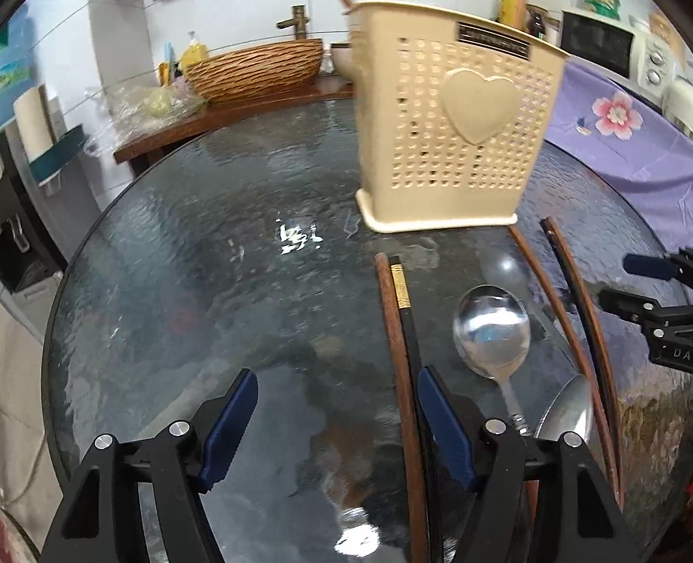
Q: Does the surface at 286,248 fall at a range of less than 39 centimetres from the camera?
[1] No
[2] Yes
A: 2
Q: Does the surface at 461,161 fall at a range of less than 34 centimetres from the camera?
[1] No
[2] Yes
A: 2
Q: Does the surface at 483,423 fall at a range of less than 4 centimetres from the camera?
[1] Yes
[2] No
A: 2
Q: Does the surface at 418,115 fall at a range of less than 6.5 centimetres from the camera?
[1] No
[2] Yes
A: 1
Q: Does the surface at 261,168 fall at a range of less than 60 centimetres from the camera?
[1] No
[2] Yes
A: 2
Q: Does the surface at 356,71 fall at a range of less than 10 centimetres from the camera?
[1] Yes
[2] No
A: 2
